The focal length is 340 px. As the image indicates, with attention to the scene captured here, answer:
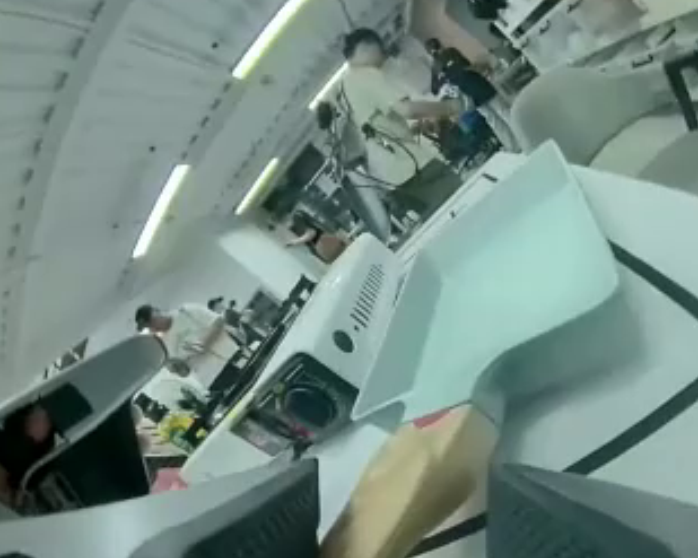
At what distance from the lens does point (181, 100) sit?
10.552 feet

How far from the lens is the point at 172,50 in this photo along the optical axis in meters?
2.541

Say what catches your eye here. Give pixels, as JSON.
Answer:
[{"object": "handle", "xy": [376, 550]}, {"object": "pan", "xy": [489, 288]}]

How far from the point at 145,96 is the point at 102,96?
1.676ft

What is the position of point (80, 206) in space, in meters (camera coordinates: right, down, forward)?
(-2.639, -0.722, 2.896)

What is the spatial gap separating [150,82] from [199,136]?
4.627 ft

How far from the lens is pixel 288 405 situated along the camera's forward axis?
0.284 metres

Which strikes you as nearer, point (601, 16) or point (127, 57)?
point (601, 16)

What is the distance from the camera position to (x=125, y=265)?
4.576m

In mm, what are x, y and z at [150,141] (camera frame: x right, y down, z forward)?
(-2108, -1450, 3250)

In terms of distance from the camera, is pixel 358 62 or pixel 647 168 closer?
pixel 647 168

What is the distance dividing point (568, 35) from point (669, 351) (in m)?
2.434

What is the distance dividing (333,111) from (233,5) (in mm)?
2225

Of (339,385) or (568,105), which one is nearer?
(339,385)

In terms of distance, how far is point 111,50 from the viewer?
1775mm

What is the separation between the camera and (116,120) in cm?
258.4

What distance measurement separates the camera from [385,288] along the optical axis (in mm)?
407

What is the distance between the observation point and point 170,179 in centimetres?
335.9
